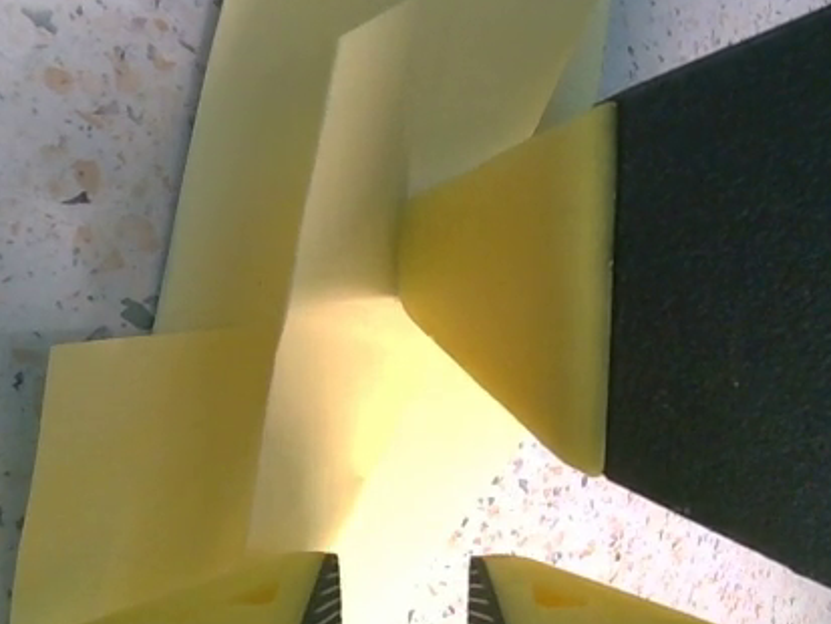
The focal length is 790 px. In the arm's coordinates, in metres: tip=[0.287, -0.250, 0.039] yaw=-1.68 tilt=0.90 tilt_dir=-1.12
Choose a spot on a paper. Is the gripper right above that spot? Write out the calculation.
Paper: pixel (337, 224)
Where the gripper would land: (276, 539)
Error right in the picture ~ 0.010 m
Error up in the picture ~ 0.045 m
Picture right, in the arm's axes = (cos(yaw), sin(yaw)) = (cos(-1.68), sin(-1.68)) = (-0.109, -0.994)
Picture up, in the arm's axes = (-sin(yaw), cos(yaw)) = (0.994, -0.109)
Move = error right * picture right + error up * picture up = 0.010 * (-0.109, -0.994) + 0.045 * (0.994, -0.109) = (0.044, -0.015) m
New position = tip + move = (0.287, -0.250) + (0.044, -0.015) = (0.331, -0.265) m
Length of the move = sqrt(0.044**2 + (-0.015)**2) = 0.046 m
Lined up (within 0.02 m)? 0.046 >= 0.02, so no
